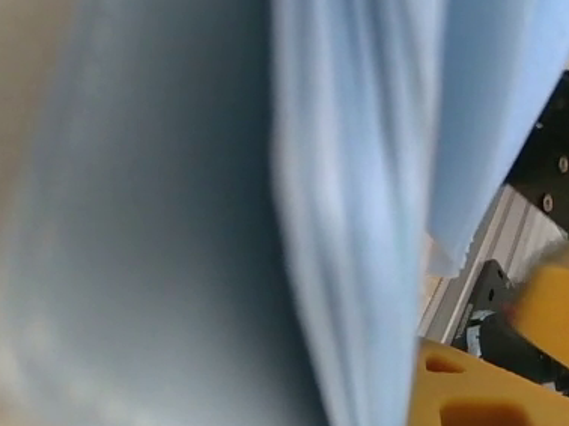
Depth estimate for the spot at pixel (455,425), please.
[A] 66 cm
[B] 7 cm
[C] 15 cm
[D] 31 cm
[B]
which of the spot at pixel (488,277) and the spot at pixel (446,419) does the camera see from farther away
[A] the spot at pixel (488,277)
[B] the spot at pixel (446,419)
[A]
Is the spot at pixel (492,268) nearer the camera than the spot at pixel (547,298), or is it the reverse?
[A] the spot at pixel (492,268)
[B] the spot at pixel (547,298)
[B]
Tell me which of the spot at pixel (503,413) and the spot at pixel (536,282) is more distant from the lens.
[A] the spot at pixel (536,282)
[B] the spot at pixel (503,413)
[A]
